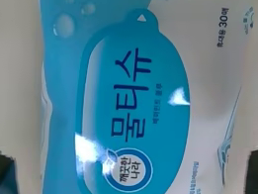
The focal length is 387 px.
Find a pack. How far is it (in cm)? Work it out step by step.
Pixel: (208, 122)
Endpoints: (44, 73), (242, 80)
Span in the image = √((242 − 44)² + (80 − 73)²) = 198 px
True span ≈ 7.7 cm
Distance from the camera = focal length × true span / span in the image = 387 × 7.7 / 198 = 15.1 cm
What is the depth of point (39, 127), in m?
0.20
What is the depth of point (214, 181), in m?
0.16
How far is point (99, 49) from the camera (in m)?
0.14
